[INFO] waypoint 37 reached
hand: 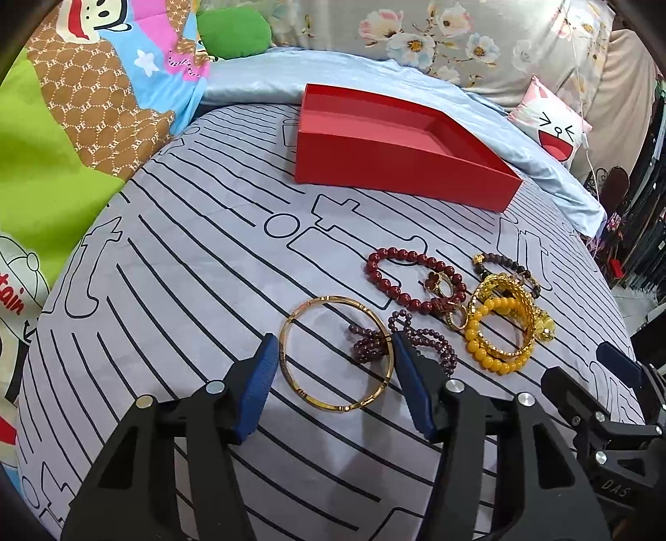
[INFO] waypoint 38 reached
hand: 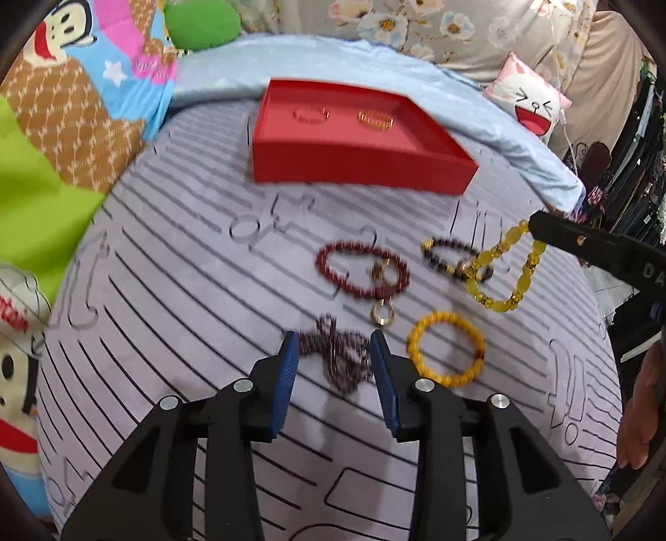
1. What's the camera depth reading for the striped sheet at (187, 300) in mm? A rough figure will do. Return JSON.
{"result_mm": 154}
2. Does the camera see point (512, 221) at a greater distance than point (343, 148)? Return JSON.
{"result": true}
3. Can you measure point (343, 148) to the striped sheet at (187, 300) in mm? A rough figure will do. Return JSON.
{"result_mm": 175}
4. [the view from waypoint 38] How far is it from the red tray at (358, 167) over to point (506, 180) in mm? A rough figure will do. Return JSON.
{"result_mm": 311}
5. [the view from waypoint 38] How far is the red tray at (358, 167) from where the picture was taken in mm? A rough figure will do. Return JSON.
{"result_mm": 226}
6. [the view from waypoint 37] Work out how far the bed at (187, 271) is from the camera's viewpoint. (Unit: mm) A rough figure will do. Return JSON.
{"result_mm": 139}
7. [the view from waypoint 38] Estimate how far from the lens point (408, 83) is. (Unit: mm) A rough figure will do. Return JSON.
{"result_mm": 493}
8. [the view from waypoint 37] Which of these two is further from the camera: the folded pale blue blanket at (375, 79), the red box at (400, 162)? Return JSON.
{"result": "folded pale blue blanket"}
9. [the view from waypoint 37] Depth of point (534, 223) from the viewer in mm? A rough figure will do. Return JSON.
{"result_mm": 261}
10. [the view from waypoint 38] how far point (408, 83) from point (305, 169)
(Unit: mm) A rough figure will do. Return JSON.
{"result_mm": 509}
